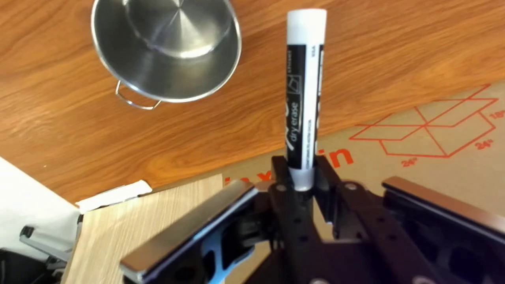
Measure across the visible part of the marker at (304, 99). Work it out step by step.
Real span ≈ 1.6 cm
Opposite edges: (286, 98), (319, 101)
Apparent span = √((319 - 286)² + (101 - 98)²) = 33 px
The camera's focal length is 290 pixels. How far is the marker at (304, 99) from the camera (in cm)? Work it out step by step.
Depth = focal length · real span / apparent span = 290 · 1.6 / 33 = 14.1 cm
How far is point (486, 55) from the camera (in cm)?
27.8
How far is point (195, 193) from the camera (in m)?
0.372
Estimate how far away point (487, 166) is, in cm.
25.9
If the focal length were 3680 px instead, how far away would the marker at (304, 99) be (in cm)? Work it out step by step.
Depth = focal length · real span / apparent span = 3680 · 1.6 / 33 = 178.4 cm
